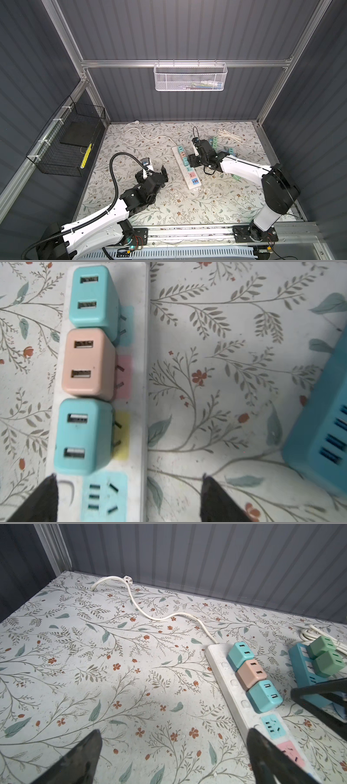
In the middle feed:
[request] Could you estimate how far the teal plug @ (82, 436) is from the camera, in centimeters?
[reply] 11.9 centimeters.
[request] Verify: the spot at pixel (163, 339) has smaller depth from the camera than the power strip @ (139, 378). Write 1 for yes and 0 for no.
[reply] 0
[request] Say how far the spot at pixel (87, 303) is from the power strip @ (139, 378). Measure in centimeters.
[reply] 6.7 centimeters.
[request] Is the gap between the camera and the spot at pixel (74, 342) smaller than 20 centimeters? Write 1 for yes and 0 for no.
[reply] 1
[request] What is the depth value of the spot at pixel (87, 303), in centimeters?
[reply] 12.7 centimeters.
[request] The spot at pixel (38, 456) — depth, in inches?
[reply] 7.3 inches.
